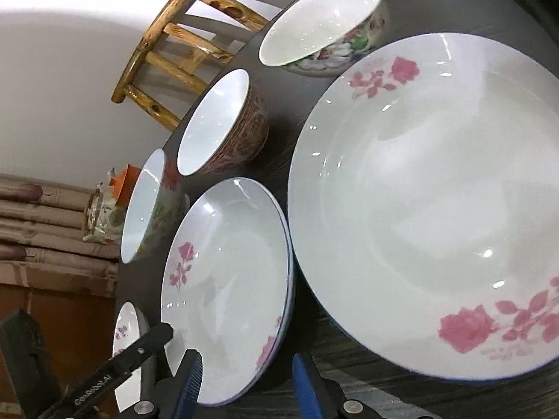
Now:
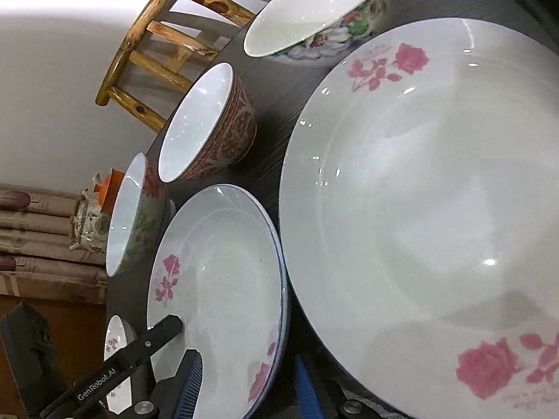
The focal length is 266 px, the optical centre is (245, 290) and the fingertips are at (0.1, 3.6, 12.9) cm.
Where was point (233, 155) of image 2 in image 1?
[247, 153]
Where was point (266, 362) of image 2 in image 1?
[272, 334]
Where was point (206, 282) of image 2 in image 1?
[219, 266]
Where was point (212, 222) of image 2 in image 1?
[227, 212]
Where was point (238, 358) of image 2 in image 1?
[247, 334]
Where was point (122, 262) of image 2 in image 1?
[139, 250]
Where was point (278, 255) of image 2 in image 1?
[288, 238]
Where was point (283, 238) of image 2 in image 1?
[293, 223]
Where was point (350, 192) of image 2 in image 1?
[350, 186]
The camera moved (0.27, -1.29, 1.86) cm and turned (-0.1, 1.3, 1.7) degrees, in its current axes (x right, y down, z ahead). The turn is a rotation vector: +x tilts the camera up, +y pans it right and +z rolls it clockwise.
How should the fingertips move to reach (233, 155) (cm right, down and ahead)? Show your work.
In image 1: (247, 153)
Lens distortion: too large to triangulate
Estimated depth ≈ 18.2 cm
Right of the camera ≈ -0.9 cm
Down from the camera ≈ -10.2 cm
From the fingertips = (right, down, depth) - fingertips = (-0.9, -10.2, 18.2) - (0.1, 3.6, 12.9) = (-1.0, -13.8, 5.3) cm
Would the fingertips close on that exact spot? no
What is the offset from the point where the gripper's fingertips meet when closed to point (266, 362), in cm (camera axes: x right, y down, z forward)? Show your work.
In image 1: (272, 334)
Lens distortion: small
Corrected for the turn = (272, 334) rotated by (0.1, -1.3, -1.7) degrees = (267, 333)
Parallax in y = 333 - 362 = -29 px
Pixels from centre = 333 - 290 = 43 px
Depth = (focal length * move down - pixels from centre * move ahead) / parallax = (266 * (-1.29) - 43 * 1.86) / (-29) = (-343.14 - 79.98) / (-29) = -423.12 / (-29) = 14.6 cm
Right of the camera = (x - centre x) * depth / focal length = (266 - 245) * 14.6 / 266 = 1.2 cm
Down from the camera = (y - centre y) * depth / focal length = (362 - 290) * 14.6 / 266 = 4.0 cm
From the fingertips = (right, down, depth) - fingertips = (1.2, 4.0, 14.6) - (0.1, 3.6, 12.9) = (1.1, 0.4, 1.7) cm
Would the fingertips close on that exact spot? no
